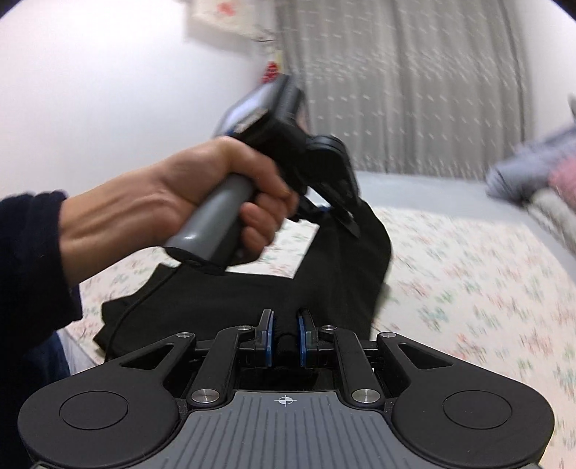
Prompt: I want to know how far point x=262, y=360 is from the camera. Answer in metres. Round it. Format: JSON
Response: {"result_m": 0.1}

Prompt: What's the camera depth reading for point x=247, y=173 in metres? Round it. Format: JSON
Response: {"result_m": 0.2}

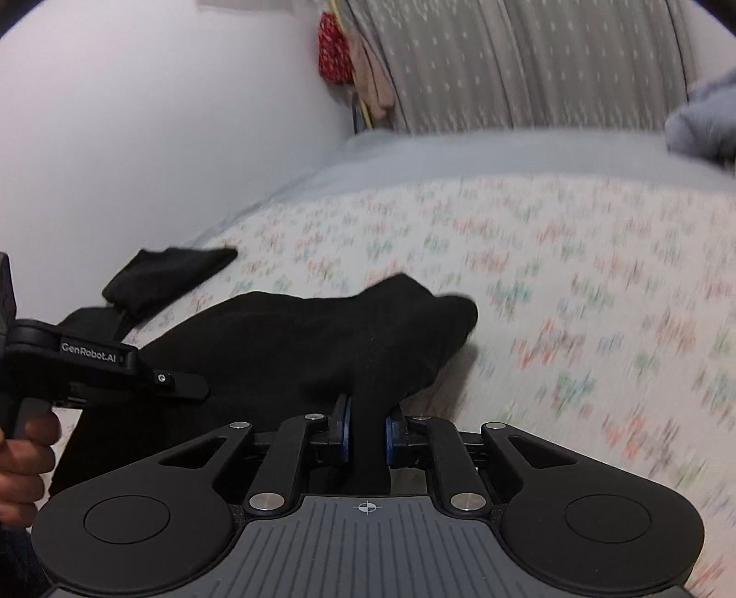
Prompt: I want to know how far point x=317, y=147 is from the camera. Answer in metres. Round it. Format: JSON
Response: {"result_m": 2.2}

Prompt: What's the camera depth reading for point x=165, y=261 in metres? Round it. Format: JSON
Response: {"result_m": 0.7}

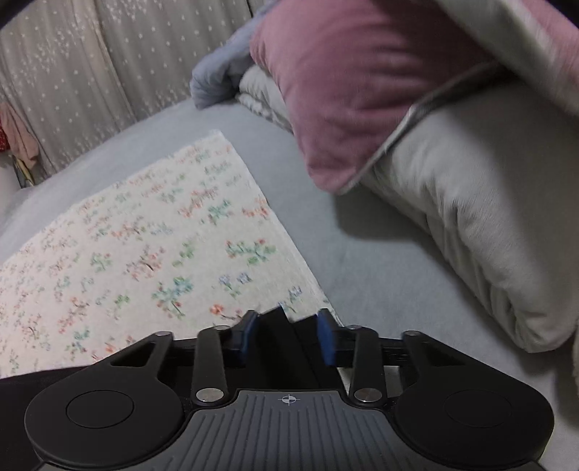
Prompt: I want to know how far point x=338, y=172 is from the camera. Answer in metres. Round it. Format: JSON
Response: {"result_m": 0.2}

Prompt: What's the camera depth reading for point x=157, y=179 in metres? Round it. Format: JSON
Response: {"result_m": 0.4}

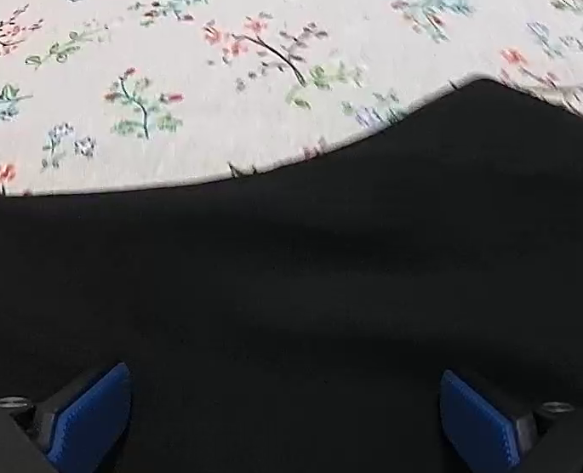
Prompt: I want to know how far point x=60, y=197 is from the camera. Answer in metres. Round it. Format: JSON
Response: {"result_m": 0.2}

